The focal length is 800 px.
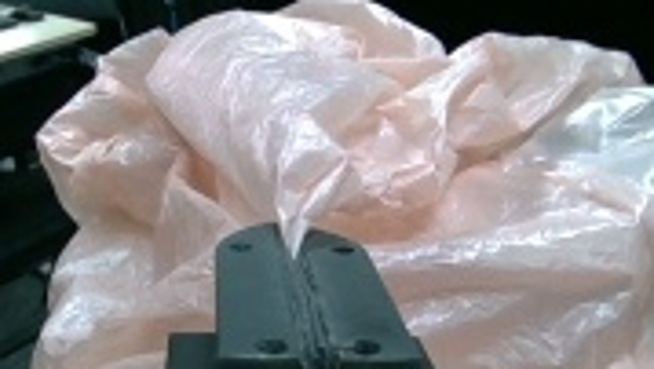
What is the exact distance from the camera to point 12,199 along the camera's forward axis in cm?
176.0

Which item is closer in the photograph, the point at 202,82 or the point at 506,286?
the point at 506,286

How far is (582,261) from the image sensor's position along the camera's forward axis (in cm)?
12.9

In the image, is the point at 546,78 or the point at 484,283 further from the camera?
the point at 546,78

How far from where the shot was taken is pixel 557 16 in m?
1.453

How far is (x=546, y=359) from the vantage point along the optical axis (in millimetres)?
125

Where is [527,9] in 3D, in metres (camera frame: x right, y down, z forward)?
(0.345, -0.304, 1.484)

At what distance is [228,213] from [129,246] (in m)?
0.027

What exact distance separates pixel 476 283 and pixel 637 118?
0.050 m

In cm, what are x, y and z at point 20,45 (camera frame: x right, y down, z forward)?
(-70.1, -31.8, 176.5)

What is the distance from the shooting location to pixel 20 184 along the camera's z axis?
5.997 ft

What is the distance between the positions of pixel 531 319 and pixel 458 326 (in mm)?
12

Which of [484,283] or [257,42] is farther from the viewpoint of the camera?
[257,42]

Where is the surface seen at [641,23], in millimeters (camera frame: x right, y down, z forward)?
(493, -252, 1368)

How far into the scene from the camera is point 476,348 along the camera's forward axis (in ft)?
0.412

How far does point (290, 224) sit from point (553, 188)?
0.158ft

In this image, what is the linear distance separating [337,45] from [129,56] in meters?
0.046

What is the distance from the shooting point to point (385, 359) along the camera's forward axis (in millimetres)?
82

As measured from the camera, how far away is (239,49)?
0.169m

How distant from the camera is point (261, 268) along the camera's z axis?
4.14 inches

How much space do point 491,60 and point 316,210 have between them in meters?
0.058
